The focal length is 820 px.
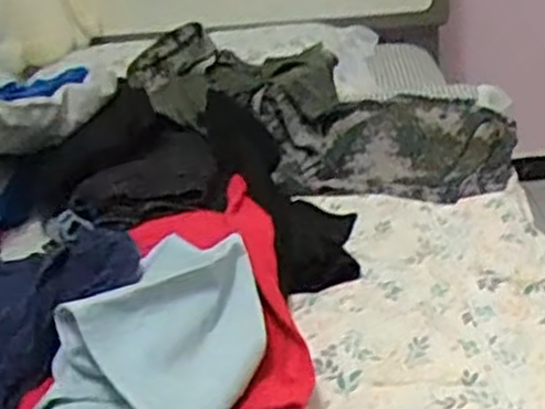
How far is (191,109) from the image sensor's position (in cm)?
138.4

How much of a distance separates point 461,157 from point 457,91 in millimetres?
227

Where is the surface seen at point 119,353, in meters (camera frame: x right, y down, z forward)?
(-0.138, 0.136, 0.768)

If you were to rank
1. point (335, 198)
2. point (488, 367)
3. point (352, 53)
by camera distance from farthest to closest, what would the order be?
point (352, 53) > point (335, 198) > point (488, 367)

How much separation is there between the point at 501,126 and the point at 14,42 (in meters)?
1.124

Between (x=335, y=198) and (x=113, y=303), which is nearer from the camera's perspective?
(x=113, y=303)

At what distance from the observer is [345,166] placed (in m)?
1.324

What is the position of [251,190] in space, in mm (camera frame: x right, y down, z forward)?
(-29, -20, 1192)

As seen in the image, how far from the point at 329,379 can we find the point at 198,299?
17.0 centimetres

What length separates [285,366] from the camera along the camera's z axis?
838 mm

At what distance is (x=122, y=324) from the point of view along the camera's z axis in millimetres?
787

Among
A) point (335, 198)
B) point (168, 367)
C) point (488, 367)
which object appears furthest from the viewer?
point (335, 198)

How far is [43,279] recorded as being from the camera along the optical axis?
88.2cm

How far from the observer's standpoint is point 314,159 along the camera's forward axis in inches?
53.08

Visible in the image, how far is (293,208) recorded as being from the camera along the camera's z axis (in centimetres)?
119.4

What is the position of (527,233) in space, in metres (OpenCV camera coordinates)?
(0.354, 0.040, 1.113)

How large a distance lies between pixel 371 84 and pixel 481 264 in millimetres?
814

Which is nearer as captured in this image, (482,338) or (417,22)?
(482,338)

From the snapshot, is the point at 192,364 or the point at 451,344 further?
the point at 451,344

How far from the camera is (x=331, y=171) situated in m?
1.323

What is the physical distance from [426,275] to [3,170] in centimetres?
62.6

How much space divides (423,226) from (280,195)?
22.6cm

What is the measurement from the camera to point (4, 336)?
86.2 cm
